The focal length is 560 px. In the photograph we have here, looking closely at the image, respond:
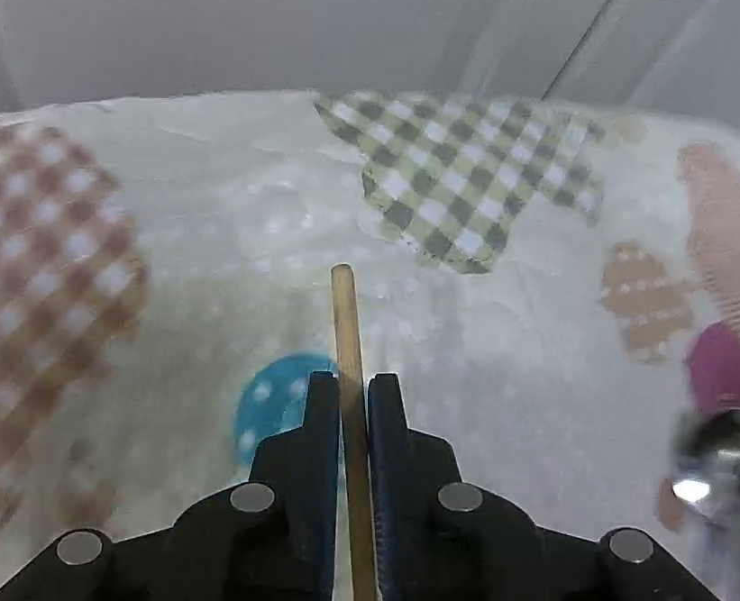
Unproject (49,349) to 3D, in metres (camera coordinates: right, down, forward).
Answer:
(-0.092, 0.015, 0.141)

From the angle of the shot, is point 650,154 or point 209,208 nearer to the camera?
point 209,208

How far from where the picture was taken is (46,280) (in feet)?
0.483

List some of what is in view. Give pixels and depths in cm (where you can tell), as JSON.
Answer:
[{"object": "patterned cloth", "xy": [213, 213], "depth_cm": 16.9}, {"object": "thin wooden chopstick", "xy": [348, 321]}]

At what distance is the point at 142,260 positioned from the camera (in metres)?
0.158

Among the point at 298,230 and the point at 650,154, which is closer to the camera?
the point at 298,230

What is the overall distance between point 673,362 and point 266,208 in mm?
162

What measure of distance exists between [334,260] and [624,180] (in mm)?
137

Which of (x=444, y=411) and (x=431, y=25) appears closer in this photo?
(x=444, y=411)

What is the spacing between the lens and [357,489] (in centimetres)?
11.1

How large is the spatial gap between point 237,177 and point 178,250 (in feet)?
0.105

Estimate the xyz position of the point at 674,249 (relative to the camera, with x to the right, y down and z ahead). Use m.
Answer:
(0.132, -0.020, 0.215)

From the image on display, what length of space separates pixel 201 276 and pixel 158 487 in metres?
0.064

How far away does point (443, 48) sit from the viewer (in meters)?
0.310

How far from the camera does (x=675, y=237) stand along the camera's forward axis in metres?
0.218

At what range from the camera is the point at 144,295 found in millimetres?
154

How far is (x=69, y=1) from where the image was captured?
21.1cm

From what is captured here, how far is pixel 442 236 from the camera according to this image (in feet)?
0.613
